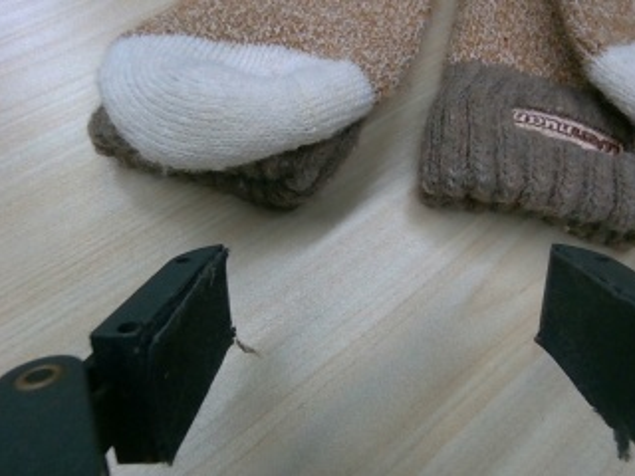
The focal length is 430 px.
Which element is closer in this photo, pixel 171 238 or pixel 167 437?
pixel 167 437

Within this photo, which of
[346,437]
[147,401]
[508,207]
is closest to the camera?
[147,401]

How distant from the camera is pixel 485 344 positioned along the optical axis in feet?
0.401

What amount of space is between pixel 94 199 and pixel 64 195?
0.010 metres

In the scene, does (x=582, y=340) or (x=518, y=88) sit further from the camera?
(x=518, y=88)

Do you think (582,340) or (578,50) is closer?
(582,340)

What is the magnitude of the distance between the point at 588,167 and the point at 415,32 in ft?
0.248

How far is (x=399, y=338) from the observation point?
0.407ft

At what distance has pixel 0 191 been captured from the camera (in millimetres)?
151

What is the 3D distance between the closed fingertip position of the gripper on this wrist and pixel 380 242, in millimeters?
28

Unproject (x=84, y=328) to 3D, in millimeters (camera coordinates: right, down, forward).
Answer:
(-66, 26, 128)

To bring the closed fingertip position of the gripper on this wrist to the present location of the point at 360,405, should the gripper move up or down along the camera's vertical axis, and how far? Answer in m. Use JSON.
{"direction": "down", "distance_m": 0.038}

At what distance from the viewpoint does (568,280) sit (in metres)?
0.079

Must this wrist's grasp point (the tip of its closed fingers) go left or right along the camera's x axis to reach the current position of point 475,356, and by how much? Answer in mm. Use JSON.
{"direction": "right", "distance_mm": 26}

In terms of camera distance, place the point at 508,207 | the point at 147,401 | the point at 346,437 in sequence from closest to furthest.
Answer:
the point at 147,401
the point at 346,437
the point at 508,207

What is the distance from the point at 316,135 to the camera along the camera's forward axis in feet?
0.395

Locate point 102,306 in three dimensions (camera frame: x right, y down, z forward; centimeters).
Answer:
(-6.2, 2.0, 13.1)

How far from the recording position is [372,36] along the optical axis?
143 mm

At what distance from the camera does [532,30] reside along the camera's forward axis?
0.545 feet

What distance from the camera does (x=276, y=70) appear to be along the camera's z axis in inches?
5.36

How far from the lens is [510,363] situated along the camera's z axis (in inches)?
4.70

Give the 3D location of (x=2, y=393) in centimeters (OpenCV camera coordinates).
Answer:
(-4.2, 2.1, 6.1)

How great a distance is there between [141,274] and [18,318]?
1.36 inches

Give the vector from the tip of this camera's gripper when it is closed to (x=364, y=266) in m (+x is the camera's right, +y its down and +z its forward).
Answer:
(-0.004, 0.001, 0.023)

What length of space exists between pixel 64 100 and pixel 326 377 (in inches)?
5.65

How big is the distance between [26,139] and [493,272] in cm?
16.8

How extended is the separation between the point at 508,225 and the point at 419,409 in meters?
0.068
